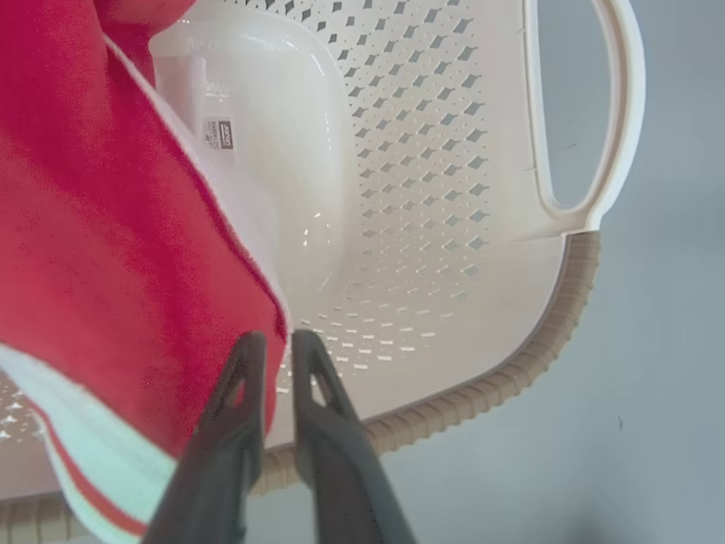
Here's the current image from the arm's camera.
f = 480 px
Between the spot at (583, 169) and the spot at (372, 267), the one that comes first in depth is the spot at (372, 267).
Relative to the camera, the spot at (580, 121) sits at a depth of 45.6 centimetres.
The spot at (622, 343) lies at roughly 47.2 centimetres from the camera.
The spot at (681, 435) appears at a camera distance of 51.1 centimetres.
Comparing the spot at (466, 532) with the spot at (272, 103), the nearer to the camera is the spot at (272, 103).
